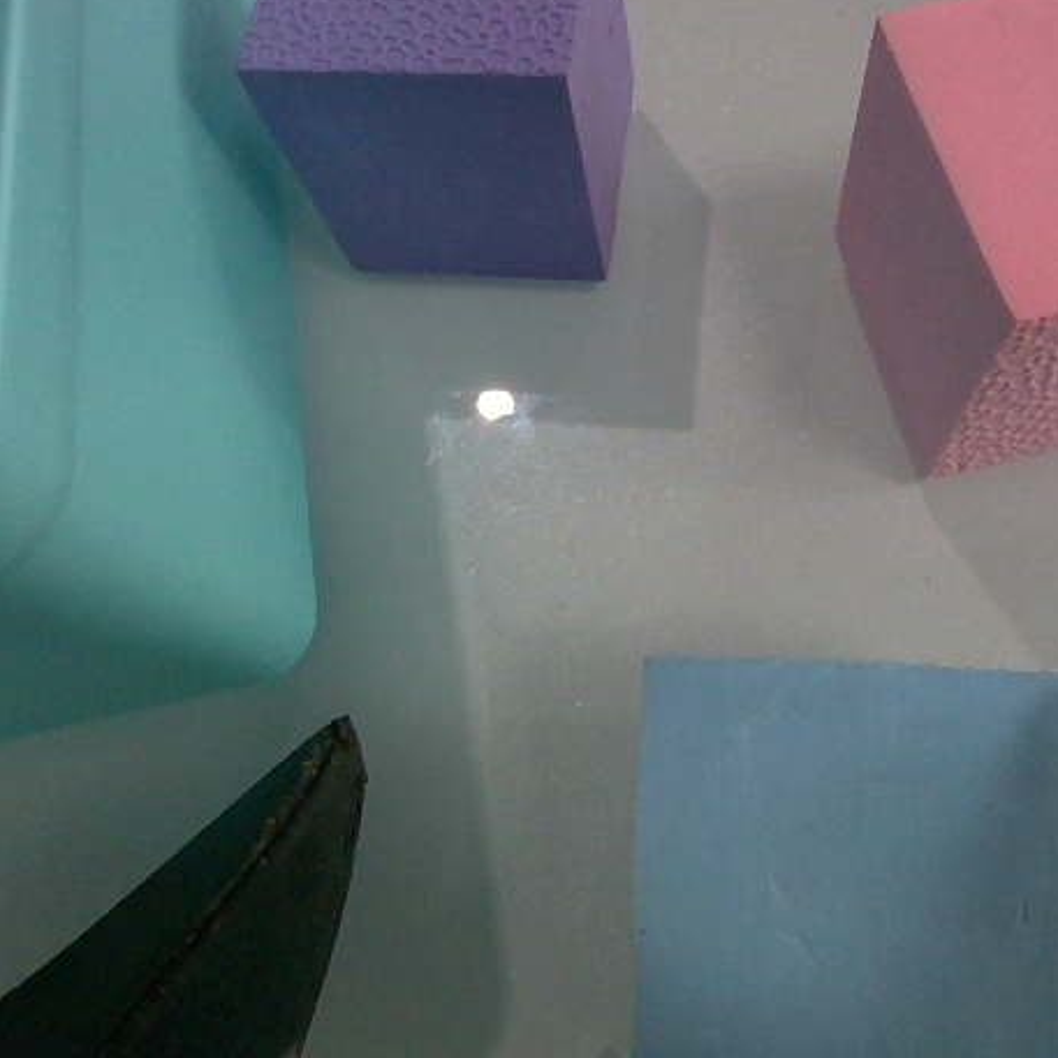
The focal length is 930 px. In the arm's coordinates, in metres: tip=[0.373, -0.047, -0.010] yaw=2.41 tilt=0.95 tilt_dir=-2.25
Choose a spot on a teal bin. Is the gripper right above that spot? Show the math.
Teal bin: pixel (100, 554)
Going straight down, the gripper lands at: (705, 726)
Error right in the picture ≈ -0.069 m
Error up in the picture ≈ 0.016 m
Picture right, in the arm's axes = (cos(yaw), sin(yaw)) = (cos(2.41), sin(2.41)) = (-0.744, 0.668)
Picture up, in the arm's axes = (-sin(yaw), cos(yaw)) = (-0.668, -0.744)
Move = error right * picture right + error up * picture up = -0.069 * (-0.744, 0.668) + 0.016 * (-0.668, -0.744) = (0.041, -0.058) m
Target = tip + move = (0.373, -0.047) + (0.041, -0.058) = (0.414, -0.105) m
Distance to move = sqrt(0.041^2 + (-0.058)^2) = 0.071 m
Lined up (within 0.02 m)? 0.071 >= 0.02, so no
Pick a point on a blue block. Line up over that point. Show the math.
Blue block: pixel (887, 867)
Going straight down, the gripper lands at: (705, 726)
Error right in the picture ≈ 0.020 m
Error up in the picture ≈ -0.015 m
Picture right, in the arm's axes = (cos(yaw), sin(yaw)) = (cos(2.41), sin(2.41)) = (-0.744, 0.668)
Picture up, in the arm's axes = (-sin(yaw), cos(yaw)) = (-0.668, -0.744)
Move = error right * picture right + error up * picture up = 0.020 * (-0.744, 0.668) + (-0.015) * (-0.668, -0.744) = (-0.005, 0.025) m
Target = tip + move = (0.373, -0.047) + (-0.005, 0.025) = (0.368, -0.022) m
Distance to move = sqrt((-0.005)^2 + 0.025^2) = 0.025 m
Lined up to begin with (within 0.02 m)? 0.025 >= 0.02, so no
